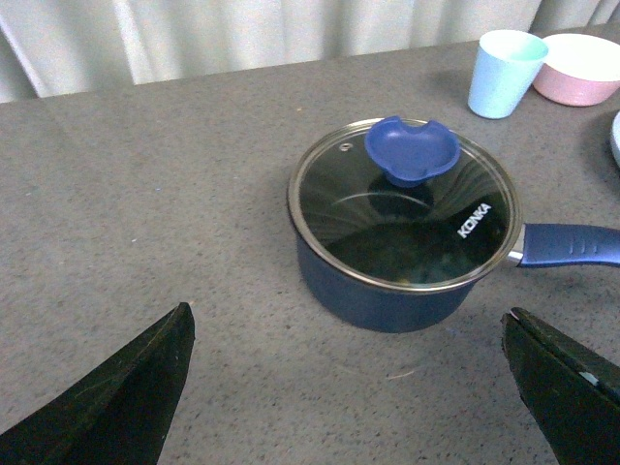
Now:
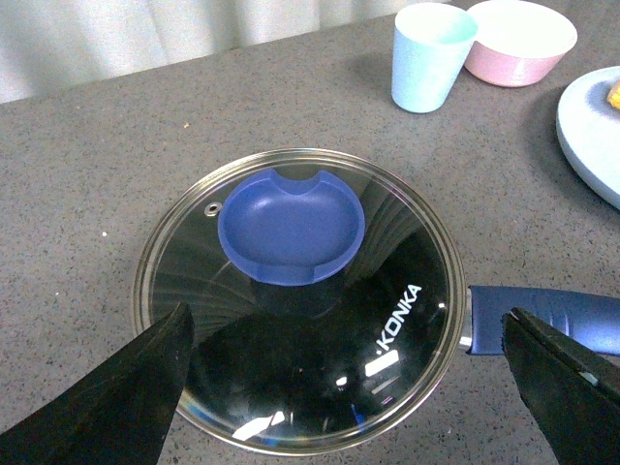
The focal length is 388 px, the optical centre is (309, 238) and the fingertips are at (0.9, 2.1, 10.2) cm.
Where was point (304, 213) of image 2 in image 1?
[420, 143]
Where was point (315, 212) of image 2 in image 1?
[427, 144]
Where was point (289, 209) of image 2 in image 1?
[409, 140]
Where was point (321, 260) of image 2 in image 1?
[431, 167]
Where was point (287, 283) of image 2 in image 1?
[409, 177]
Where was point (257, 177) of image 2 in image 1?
[388, 119]
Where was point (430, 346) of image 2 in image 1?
[494, 244]
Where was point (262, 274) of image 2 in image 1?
[393, 170]
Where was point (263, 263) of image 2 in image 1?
[394, 165]
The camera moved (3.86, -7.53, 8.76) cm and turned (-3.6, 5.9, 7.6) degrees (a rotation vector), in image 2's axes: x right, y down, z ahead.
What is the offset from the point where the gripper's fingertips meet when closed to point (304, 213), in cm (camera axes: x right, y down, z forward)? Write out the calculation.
Match in image 1: (420, 143)
Lens distortion: small
Without the rotation = (420, 143) rotated by (3.6, -5.9, -7.6) degrees = (365, 108)
Shift in y = 108 - 213 = -105 px
Pixels from centre = 108 - 238 = -130 px
Depth = (focal length * move down - pixels from centre * move ahead) / shift = (388 * (-7.53) - (-130) * 8.76) / (-105) = (-2921.64 - (-1138.8)) / (-105) = -1782.84 / (-105) = 17.0 cm
Right of the camera = (x - centre x) * depth / focal length = (304 - 309) * 17.0 / 388 = -0.2 cm
Down from the camera = (y - centre y) * depth / focal length = (213 - 238) * 17.0 / 388 = -1.1 cm
From the fingertips = (right, down, depth) - fingertips = (-0.2, -1.1, 17.0) - (0.9, 2.1, 10.2) = (-1.1, -3.2, 6.8) cm
Is that point where the fingertips would close? no
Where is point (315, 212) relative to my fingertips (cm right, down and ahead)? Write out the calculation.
Match in image 1: (427, 144)
Lens distortion: small
Without the rotation = (427, 144) rotated by (3.6, -5.9, -7.6) degrees = (372, 108)
Shift in y = 108 - 212 = -104 px
Pixels from centre = 108 - 238 = -130 px
Depth = (focal length * move down - pixels from centre * move ahead) / shift = (388 * (-7.53) - (-130) * 8.76) / (-104) = (-2921.64 - (-1138.8)) / (-104) = -1782.84 / (-104) = 17.1 cm
Right of the camera = (x - centre x) * depth / focal length = (315 - 309) * 17.1 / 388 = 0.3 cm
Down from the camera = (y - centre y) * depth / focal length = (212 - 238) * 17.1 / 388 = -1.1 cm
From the fingertips = (right, down, depth) - fingertips = (0.3, -1.1, 17.1) - (0.9, 2.1, 10.2) = (-0.6, -3.2, 6.9) cm
Is that point where the fingertips would close? no
